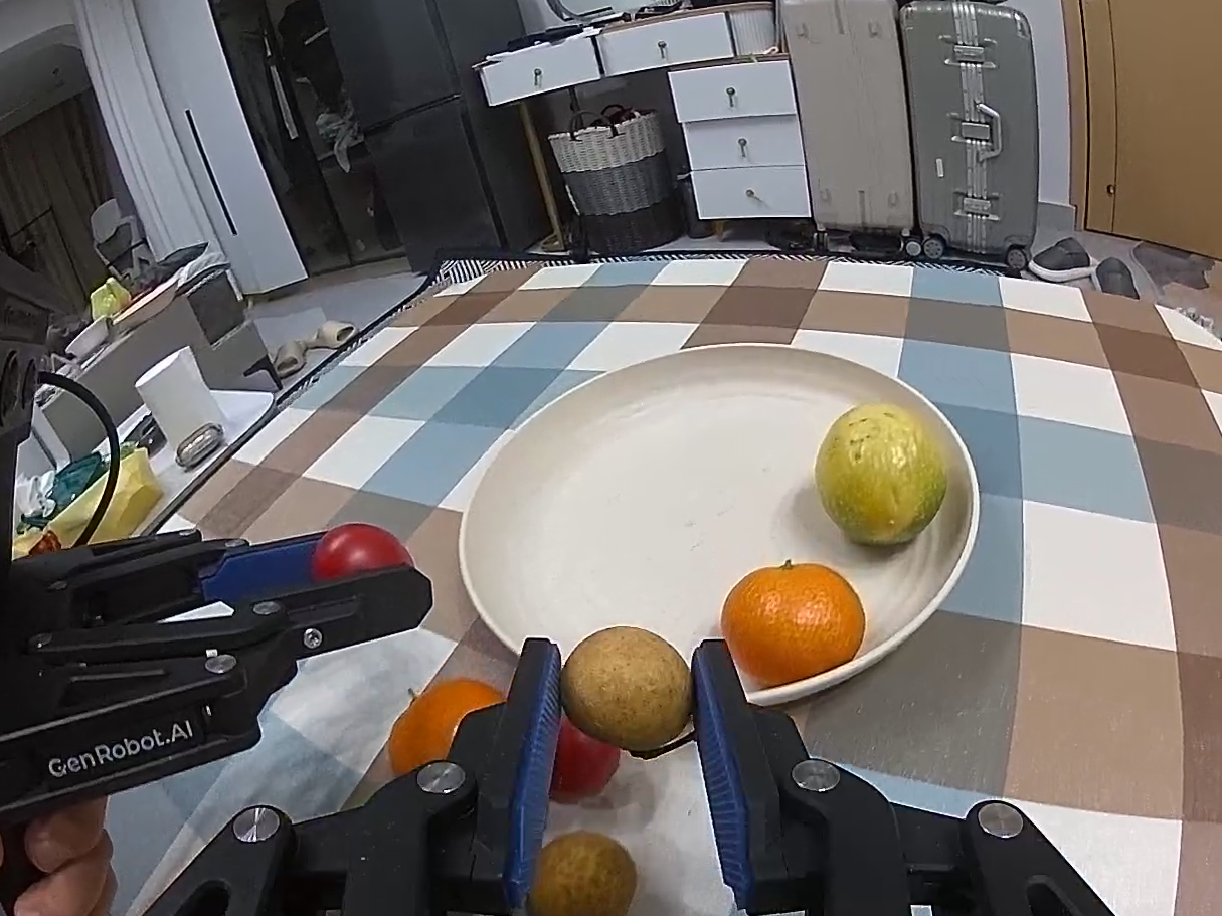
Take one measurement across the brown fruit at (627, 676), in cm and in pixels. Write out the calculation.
Real size ≈ 2.4 cm
Edge pixels: (627, 626), (627, 751)
Apparent size = 751 - 626 = 125 px
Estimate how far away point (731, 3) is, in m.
1.34
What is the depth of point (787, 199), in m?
1.67
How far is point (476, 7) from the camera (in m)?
1.69
